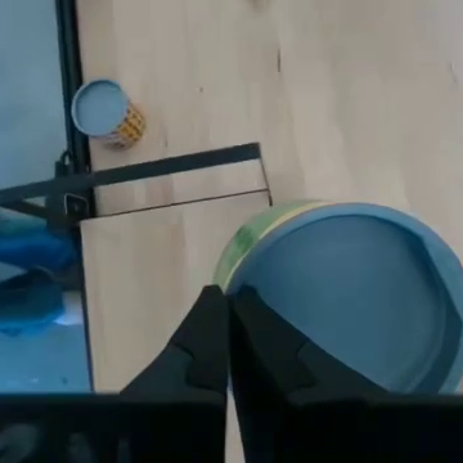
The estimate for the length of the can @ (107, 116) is 0.082 metres.
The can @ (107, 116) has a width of 0.059 metres.
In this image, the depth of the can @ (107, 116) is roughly 0.436 metres.
